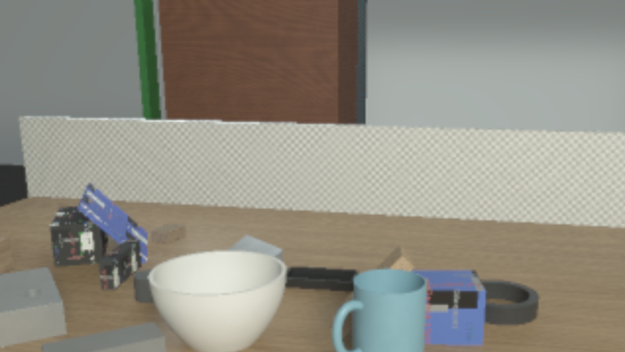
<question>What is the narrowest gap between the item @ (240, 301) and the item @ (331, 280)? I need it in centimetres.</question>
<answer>11.4</answer>
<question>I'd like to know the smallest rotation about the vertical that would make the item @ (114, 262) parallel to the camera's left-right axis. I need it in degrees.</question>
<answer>83</answer>
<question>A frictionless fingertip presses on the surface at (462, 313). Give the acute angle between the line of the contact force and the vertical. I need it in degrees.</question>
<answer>90</answer>
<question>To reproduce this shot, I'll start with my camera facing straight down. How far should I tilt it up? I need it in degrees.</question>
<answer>79</answer>
